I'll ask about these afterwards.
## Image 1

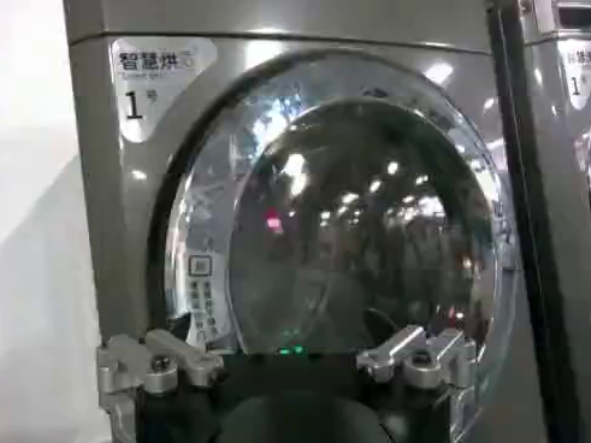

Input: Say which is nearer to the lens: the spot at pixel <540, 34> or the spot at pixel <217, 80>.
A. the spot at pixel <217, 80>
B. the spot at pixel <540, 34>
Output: A.
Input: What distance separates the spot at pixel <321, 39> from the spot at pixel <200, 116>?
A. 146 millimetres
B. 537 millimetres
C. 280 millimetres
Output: A.
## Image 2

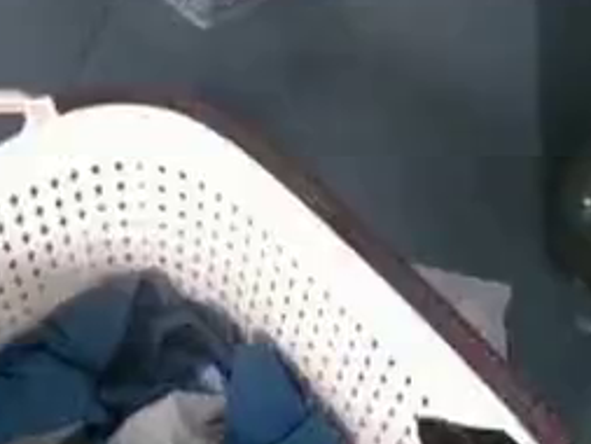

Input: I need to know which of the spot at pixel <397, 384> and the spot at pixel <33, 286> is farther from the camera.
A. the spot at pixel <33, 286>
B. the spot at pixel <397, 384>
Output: A.
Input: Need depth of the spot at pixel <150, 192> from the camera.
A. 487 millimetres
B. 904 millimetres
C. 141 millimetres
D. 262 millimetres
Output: A.
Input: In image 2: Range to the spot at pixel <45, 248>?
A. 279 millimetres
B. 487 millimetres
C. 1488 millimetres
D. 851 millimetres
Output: B.
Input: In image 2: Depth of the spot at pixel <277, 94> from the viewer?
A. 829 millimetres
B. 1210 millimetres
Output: A.
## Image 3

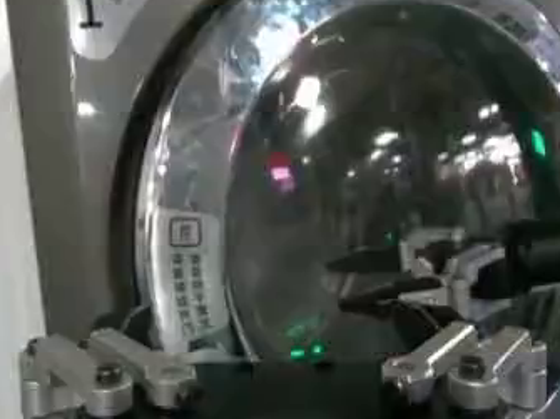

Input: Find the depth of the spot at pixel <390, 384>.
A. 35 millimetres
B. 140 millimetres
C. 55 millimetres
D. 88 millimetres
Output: B.
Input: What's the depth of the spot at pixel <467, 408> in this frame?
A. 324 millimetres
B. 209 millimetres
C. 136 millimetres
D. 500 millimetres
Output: C.
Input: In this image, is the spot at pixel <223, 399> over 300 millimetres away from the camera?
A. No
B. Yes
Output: A.
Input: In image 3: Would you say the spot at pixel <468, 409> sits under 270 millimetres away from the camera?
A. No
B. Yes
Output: B.
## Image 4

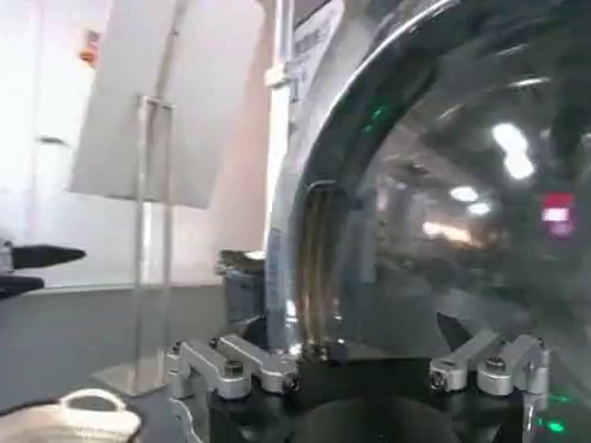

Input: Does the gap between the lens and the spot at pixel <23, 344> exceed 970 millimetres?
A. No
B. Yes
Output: B.
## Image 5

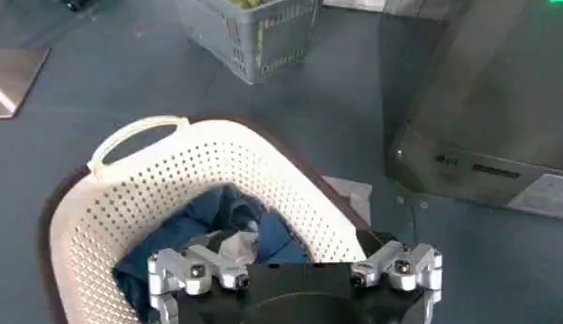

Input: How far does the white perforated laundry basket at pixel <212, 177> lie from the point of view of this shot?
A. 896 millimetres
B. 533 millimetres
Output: B.
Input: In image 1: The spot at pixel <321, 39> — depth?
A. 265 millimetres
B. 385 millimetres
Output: B.
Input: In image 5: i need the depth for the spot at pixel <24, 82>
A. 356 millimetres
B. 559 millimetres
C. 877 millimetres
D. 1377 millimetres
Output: C.
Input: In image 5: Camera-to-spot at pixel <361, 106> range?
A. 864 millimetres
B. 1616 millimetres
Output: A.
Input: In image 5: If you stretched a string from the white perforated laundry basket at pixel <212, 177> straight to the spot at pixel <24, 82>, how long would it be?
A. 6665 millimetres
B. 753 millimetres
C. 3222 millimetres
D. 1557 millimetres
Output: B.
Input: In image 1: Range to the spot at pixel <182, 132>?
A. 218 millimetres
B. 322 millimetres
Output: B.
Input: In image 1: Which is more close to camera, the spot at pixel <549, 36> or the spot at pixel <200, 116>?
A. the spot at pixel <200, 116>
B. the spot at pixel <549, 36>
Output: A.
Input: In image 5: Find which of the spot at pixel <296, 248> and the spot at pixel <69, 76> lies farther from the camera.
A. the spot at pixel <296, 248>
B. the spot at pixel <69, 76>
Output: B.
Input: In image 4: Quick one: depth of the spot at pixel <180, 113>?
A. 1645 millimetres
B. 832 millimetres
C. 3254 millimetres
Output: A.
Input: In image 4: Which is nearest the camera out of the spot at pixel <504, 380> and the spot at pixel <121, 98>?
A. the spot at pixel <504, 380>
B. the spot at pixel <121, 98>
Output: A.
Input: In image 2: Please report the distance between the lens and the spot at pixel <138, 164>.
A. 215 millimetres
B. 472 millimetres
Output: B.
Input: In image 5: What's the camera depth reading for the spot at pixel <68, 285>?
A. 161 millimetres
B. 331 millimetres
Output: B.
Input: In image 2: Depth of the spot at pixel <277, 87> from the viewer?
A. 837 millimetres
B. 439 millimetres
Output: A.
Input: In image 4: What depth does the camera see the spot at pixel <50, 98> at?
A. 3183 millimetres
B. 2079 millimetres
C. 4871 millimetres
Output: A.
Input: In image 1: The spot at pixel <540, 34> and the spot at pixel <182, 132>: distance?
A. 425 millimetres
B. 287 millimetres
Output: A.
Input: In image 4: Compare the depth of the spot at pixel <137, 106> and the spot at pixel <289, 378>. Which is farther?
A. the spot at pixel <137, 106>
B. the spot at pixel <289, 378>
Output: A.
